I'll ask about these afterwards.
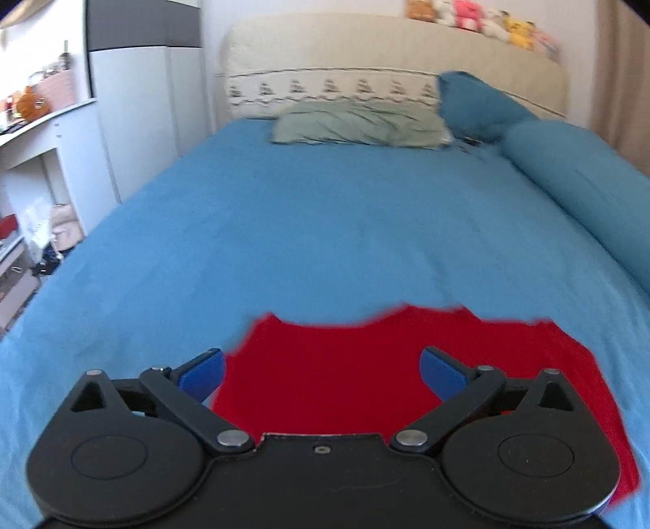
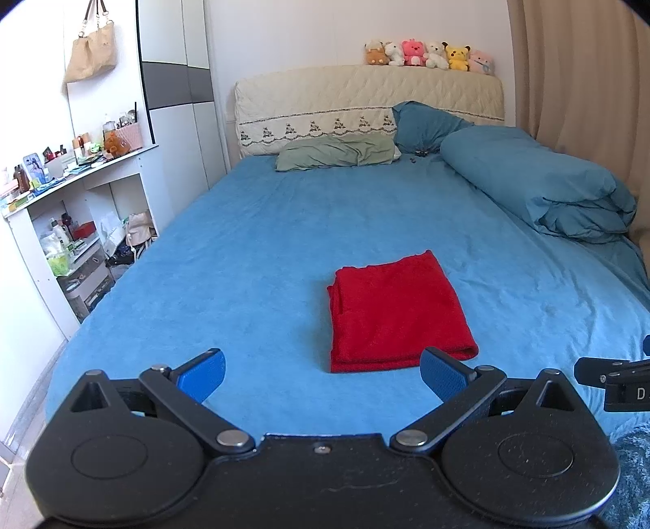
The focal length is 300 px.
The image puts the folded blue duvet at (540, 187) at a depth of 65.7 cm.
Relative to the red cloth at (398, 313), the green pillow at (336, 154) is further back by 92.0 cm.
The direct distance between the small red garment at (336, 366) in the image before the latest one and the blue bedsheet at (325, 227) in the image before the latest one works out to 28.3 cm.
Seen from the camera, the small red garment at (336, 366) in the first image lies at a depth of 29.9 cm.
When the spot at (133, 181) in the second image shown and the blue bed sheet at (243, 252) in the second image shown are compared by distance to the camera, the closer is the blue bed sheet at (243, 252) in the second image shown.
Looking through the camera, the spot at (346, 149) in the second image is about 142.7 cm away.
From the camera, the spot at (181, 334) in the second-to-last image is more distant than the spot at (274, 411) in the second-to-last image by 7.2 cm.
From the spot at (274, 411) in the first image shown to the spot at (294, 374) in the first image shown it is 4.5 cm.
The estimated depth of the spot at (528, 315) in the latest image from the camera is 47.1 cm.
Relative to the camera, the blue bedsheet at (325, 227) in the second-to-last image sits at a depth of 51.6 cm.
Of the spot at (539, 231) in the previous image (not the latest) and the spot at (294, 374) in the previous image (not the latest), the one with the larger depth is the spot at (539, 231) in the previous image (not the latest).
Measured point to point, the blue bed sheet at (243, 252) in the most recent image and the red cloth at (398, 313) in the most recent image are 44.3 cm apart.
